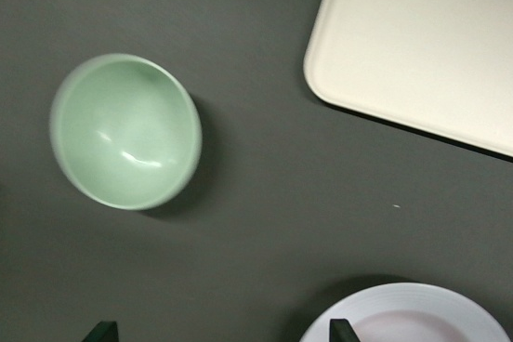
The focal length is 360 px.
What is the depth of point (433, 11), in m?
0.327
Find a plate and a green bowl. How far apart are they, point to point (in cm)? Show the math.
Plate: at (426, 328), depth ≈ 36.5 cm
Green bowl: at (126, 133), depth ≈ 37.1 cm
Difference across the image ≈ 36.6 cm
Depth difference = 37.1 − 36.5 = 0.6 cm
Straight-line distance = √(difference across the image² + depth difference²) = √(36.6² + 0.6²) = 36.6 cm
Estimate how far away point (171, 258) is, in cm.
39.1
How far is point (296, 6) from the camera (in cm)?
34.1
